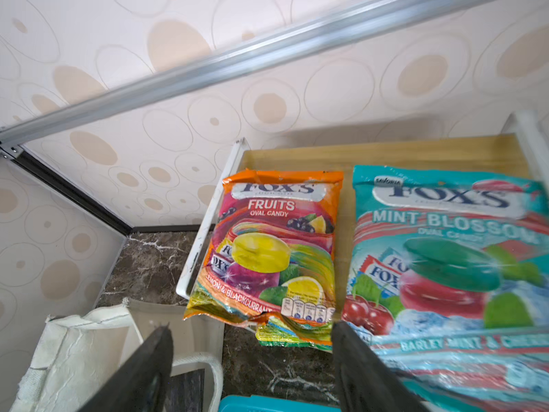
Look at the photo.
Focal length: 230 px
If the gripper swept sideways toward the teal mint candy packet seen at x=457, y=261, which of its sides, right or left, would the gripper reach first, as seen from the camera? left
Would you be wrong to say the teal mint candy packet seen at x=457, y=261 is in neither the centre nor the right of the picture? yes
